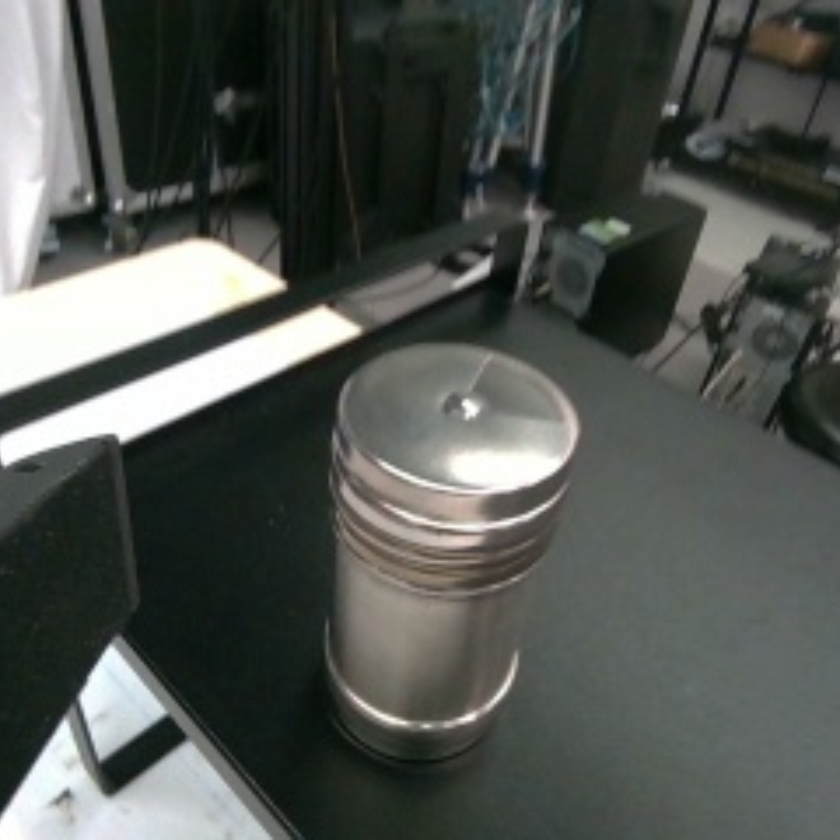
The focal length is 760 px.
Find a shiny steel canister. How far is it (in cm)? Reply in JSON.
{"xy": [460, 425], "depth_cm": 12.4}
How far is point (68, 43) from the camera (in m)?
1.66
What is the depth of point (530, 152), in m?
2.29
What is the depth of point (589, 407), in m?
0.27
